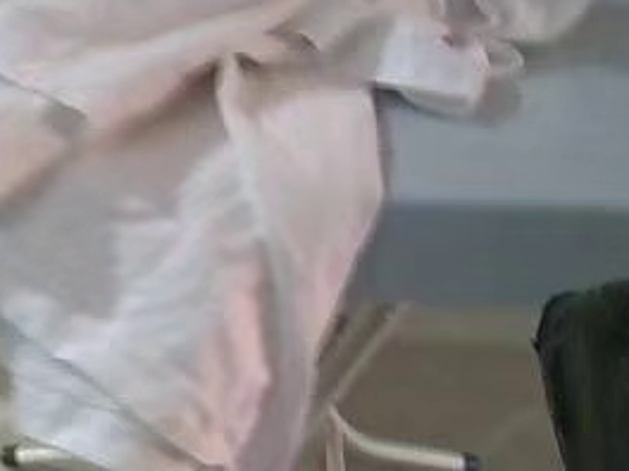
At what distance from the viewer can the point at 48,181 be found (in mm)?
313

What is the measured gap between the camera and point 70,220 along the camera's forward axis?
0.305m

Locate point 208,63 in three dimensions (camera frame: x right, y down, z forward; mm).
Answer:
(-39, -61, 351)

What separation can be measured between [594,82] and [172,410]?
0.850ft

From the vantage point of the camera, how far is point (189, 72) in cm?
34.6

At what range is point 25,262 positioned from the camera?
29.5 centimetres

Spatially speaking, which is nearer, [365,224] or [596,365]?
[596,365]

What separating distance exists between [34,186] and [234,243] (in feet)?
0.229

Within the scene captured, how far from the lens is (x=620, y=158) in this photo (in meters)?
0.381

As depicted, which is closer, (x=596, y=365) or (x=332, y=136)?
(x=596, y=365)

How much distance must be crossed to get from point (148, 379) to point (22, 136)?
90 millimetres

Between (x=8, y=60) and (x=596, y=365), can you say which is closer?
(x=596, y=365)

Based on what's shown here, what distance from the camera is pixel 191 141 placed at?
33.6cm

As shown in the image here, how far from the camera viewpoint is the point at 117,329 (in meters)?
0.286

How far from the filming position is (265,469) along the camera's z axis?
30.9 cm

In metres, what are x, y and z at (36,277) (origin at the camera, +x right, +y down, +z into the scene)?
(-0.086, 0.013, 0.294)

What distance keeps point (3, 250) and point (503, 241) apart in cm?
16.6

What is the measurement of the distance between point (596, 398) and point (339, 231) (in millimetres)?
224

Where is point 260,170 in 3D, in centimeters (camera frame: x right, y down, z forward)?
(-1.8, -2.1, 31.9)

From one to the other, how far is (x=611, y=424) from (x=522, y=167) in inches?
11.17

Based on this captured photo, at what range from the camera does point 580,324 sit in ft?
0.328
